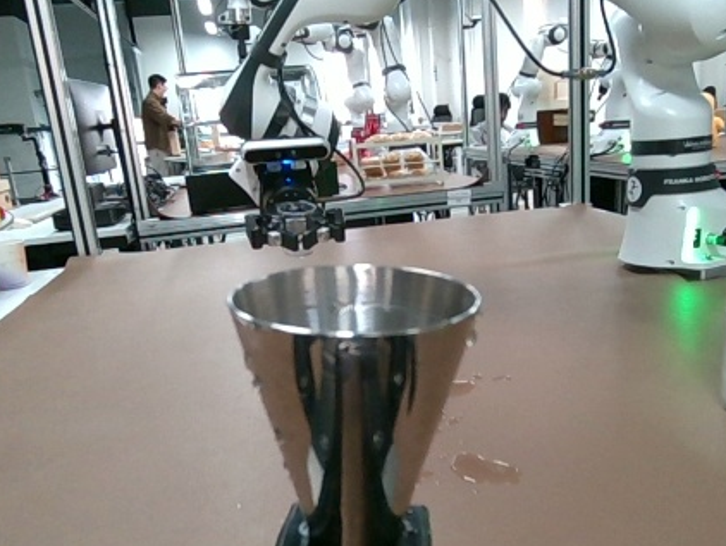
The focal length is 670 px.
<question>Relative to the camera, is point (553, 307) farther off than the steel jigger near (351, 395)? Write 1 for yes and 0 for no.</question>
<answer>1</answer>
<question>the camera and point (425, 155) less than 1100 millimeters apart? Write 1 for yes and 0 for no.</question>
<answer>0</answer>
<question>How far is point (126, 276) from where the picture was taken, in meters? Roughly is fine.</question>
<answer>1.28</answer>
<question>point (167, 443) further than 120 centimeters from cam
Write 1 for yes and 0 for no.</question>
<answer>0</answer>
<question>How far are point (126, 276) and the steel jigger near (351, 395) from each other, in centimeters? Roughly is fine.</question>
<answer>126</answer>
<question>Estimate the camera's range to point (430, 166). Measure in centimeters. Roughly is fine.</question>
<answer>248</answer>
